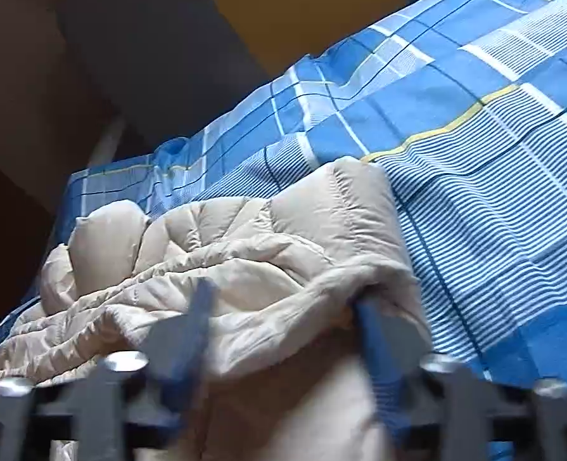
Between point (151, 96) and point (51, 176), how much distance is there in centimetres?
95.9

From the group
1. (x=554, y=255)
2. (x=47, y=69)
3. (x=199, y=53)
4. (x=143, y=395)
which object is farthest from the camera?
(x=47, y=69)

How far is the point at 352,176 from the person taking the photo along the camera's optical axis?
0.685 ft

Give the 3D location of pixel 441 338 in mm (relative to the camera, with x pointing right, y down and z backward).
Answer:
(81, 57, -184)

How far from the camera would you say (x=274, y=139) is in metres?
0.45

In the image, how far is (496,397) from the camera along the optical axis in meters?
0.07

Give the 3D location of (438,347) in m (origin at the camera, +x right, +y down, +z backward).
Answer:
(0.078, 0.061, -0.182)

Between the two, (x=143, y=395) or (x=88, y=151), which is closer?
(x=143, y=395)

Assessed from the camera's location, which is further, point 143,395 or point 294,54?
point 294,54

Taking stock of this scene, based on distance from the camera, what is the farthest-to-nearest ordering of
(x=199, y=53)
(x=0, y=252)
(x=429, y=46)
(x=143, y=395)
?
(x=0, y=252), (x=199, y=53), (x=429, y=46), (x=143, y=395)

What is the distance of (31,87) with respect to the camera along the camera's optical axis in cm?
118.1

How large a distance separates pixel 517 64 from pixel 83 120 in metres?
1.47

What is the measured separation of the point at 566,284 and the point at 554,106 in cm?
12.7

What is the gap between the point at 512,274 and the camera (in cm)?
17.3

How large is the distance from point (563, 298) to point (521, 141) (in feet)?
0.36

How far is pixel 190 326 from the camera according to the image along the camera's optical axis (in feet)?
0.33

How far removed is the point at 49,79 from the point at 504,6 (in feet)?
4.66

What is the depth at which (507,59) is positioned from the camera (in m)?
0.25

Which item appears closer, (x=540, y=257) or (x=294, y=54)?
(x=540, y=257)

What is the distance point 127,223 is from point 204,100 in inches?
24.93

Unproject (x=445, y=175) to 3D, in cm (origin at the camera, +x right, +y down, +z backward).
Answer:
(10.2, -3.3, -22.7)

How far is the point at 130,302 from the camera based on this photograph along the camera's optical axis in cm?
15.0

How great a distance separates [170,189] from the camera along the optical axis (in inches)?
21.07
